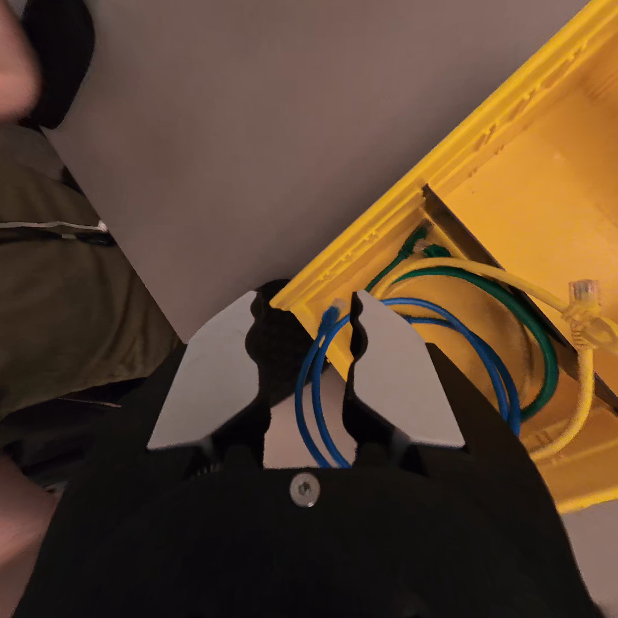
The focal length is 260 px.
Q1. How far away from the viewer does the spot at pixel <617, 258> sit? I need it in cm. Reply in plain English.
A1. About 20.0 cm from the camera.

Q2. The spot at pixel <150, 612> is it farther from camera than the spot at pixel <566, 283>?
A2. no

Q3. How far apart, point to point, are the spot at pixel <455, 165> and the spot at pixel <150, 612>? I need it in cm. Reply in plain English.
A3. 23.5 cm

